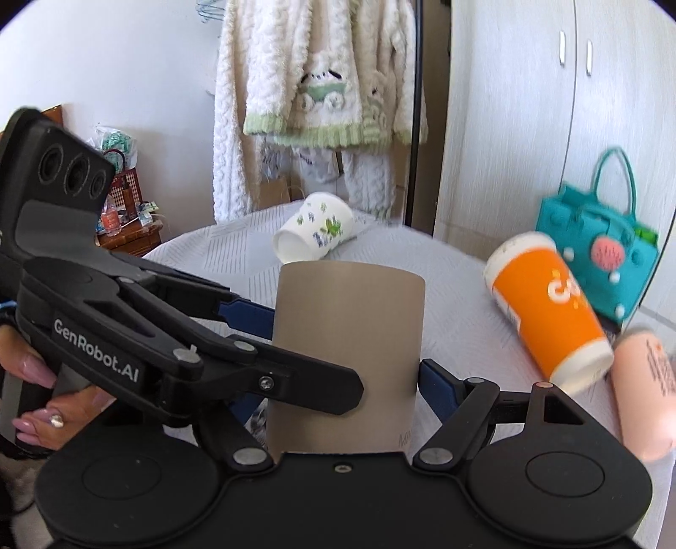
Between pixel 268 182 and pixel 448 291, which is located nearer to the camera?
pixel 448 291

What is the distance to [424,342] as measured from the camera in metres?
0.252

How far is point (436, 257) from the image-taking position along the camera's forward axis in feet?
1.193

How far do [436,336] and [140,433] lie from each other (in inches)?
9.44

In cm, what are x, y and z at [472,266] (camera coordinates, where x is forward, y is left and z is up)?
(35.4, -15.8, 3.4)

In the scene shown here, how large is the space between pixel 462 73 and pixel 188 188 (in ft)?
3.973

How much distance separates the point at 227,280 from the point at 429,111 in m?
0.966

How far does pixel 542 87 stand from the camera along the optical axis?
0.526 metres

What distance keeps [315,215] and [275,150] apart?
124.8cm

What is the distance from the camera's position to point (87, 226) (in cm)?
11.7

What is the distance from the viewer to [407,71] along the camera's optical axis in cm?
68.5

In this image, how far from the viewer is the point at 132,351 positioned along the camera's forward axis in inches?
2.38

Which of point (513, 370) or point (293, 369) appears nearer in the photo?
point (293, 369)

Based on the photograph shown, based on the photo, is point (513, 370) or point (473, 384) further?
point (513, 370)

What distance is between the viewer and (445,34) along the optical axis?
795 mm

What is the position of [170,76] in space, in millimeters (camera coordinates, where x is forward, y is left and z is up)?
(942, 719, 923)

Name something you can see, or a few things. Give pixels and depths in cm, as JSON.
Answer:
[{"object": "fluffy white garment", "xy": [317, 85], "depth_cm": 59.0}]

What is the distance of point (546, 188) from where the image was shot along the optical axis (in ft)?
2.138
